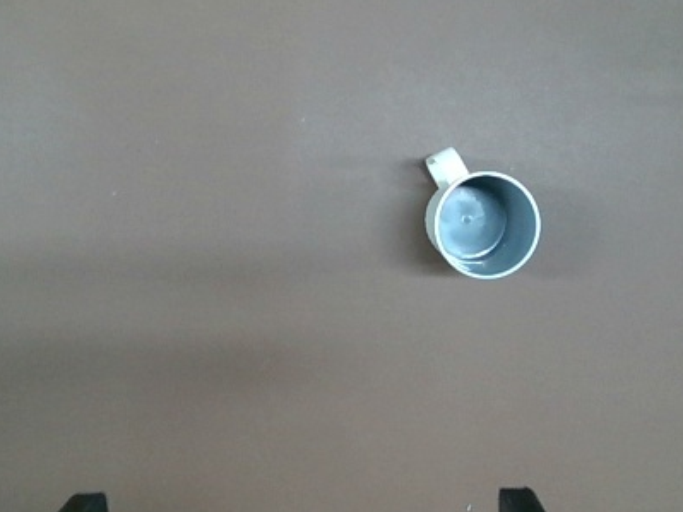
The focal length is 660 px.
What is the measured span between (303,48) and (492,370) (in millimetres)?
340

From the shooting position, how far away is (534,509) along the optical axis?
0.443ft

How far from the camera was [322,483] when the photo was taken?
2.076 feet

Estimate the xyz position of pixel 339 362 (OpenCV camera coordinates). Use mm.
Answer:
(-2, 99, 620)

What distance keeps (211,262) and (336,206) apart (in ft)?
0.41

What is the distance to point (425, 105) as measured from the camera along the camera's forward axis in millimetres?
593

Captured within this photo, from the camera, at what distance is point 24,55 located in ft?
1.96

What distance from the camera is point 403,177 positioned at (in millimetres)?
600

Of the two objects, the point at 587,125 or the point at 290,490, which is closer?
the point at 587,125

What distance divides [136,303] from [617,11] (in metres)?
0.51

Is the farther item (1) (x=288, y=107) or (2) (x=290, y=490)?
(2) (x=290, y=490)

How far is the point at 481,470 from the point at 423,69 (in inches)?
14.84

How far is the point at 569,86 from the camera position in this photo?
58.7 centimetres

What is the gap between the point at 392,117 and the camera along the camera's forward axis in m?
0.59

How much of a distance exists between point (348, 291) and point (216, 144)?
17.9 centimetres

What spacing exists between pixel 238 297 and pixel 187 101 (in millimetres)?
183

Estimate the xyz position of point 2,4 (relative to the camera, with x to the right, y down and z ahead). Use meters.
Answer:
(-0.303, -0.225, 0.592)

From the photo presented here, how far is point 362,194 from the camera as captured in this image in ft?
1.98

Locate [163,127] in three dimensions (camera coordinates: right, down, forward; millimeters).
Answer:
(-161, -116, 600)

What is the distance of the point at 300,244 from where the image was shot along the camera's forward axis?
0.61 meters
